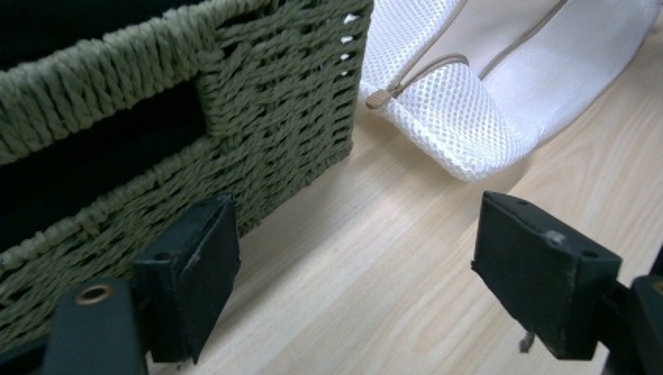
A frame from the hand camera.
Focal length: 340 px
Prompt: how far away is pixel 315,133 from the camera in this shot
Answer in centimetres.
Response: 17.5

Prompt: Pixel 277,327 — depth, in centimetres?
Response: 15.6

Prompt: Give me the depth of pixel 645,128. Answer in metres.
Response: 0.270

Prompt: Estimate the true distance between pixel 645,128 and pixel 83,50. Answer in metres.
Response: 0.366

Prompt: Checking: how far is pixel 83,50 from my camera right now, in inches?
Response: 3.1

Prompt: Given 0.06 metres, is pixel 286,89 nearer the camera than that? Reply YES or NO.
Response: NO.

